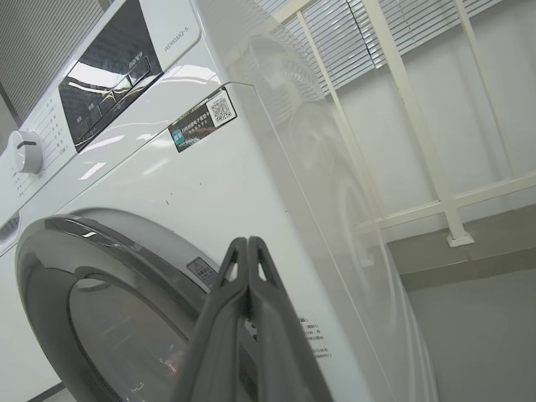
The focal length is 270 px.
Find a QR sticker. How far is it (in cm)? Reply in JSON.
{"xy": [223, 113], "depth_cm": 20.2}
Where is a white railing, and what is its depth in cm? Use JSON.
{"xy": [522, 180], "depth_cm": 87.0}
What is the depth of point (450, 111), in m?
0.883
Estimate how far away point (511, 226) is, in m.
0.900
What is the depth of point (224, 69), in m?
0.196
